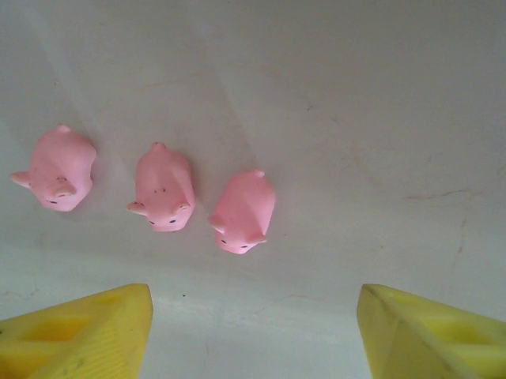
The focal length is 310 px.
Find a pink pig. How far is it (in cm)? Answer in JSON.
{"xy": [57, 177], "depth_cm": 16.5}
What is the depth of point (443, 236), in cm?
18.3
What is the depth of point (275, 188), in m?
0.185
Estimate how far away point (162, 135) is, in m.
0.186
